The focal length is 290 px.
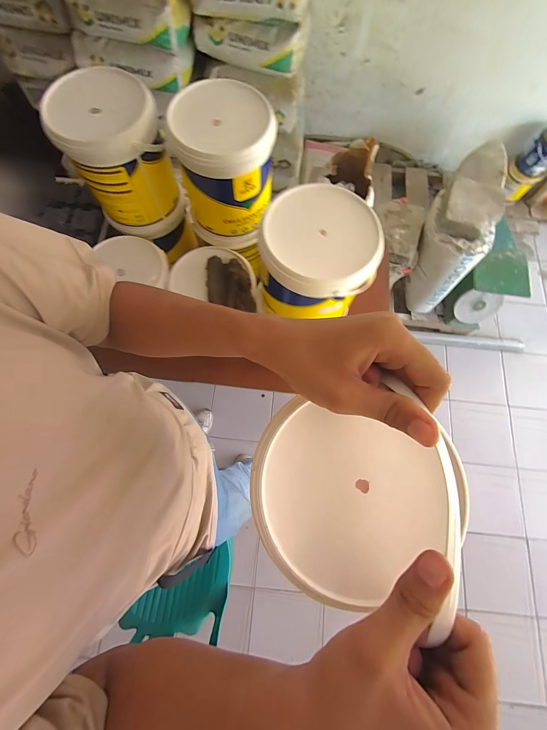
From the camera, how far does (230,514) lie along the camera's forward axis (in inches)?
23.95

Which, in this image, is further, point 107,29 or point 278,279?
point 107,29

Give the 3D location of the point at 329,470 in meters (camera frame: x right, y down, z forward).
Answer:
(0.050, 0.094, 0.260)

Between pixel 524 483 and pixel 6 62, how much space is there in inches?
103.36

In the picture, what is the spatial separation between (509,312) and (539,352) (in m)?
0.254

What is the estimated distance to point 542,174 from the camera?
162.1 centimetres

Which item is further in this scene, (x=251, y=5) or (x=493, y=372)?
(x=493, y=372)

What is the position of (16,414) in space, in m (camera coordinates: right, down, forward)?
(-0.173, 0.033, 0.195)

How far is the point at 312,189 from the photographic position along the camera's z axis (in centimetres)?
43.9

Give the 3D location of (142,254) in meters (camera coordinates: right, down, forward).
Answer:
(-0.292, -0.246, 0.649)

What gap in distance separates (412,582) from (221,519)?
0.482 metres

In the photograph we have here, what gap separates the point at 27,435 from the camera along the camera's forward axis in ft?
0.658

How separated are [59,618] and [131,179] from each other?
2.048ft

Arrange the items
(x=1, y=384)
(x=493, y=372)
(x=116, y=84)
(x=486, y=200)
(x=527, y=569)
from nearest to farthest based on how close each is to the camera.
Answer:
(x=1, y=384), (x=116, y=84), (x=486, y=200), (x=527, y=569), (x=493, y=372)

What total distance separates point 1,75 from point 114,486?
1.714 m

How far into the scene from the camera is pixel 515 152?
5.518 feet

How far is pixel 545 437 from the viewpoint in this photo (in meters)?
1.434

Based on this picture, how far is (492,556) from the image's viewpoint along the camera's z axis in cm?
128.0

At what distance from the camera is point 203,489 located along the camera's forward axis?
514mm

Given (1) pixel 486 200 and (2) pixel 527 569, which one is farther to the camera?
(2) pixel 527 569

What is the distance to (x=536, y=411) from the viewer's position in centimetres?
146.5

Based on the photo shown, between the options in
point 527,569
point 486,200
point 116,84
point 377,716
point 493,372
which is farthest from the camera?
point 493,372

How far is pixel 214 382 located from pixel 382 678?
63.0 cm
